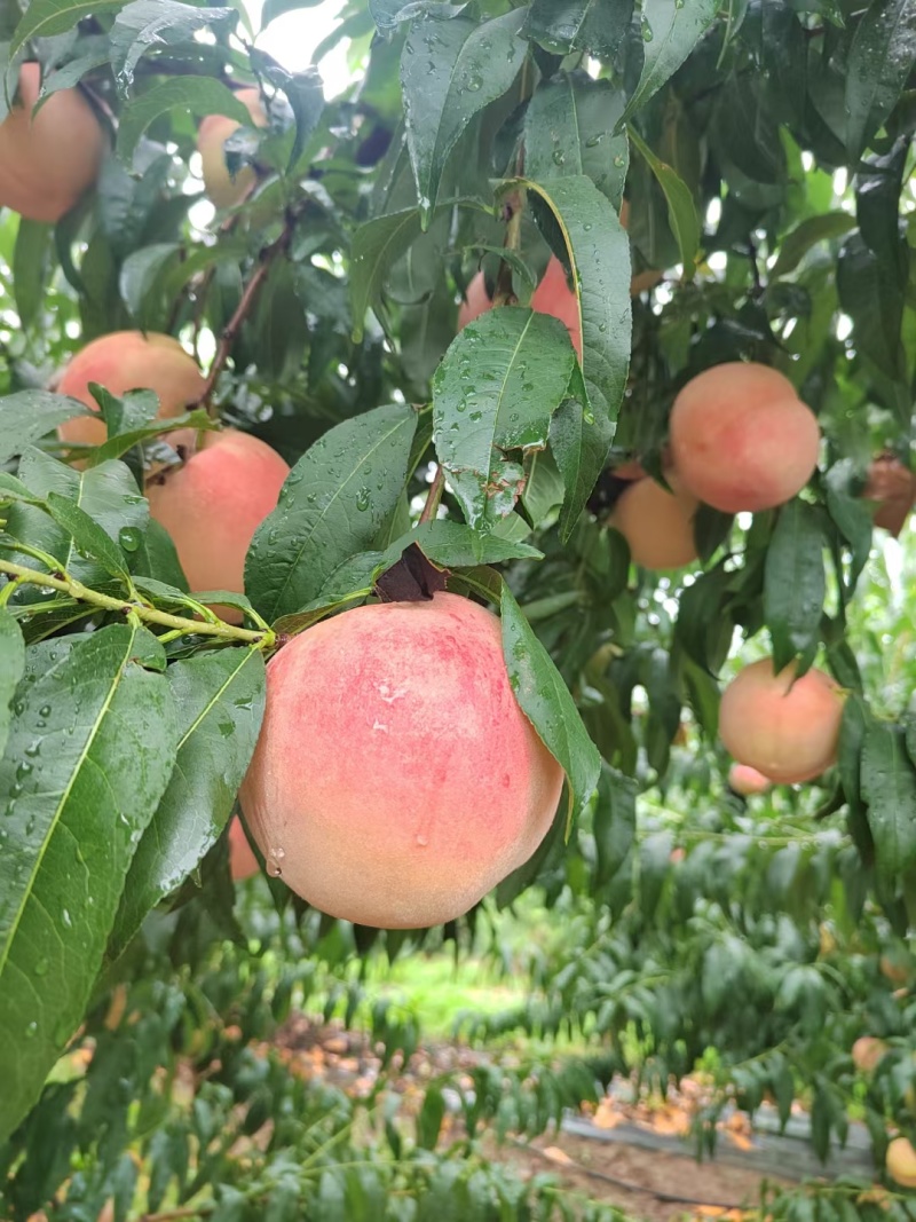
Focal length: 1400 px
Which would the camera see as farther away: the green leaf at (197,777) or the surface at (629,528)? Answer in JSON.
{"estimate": "surface at (629,528)"}

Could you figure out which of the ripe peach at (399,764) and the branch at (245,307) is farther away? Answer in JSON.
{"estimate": "branch"}

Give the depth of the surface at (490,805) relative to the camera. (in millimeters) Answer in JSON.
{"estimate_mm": 356}

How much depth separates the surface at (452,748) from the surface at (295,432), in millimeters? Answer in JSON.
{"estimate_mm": 302}

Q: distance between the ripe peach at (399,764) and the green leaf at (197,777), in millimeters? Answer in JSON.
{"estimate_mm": 49}

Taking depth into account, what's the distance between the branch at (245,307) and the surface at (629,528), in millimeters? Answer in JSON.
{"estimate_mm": 268}

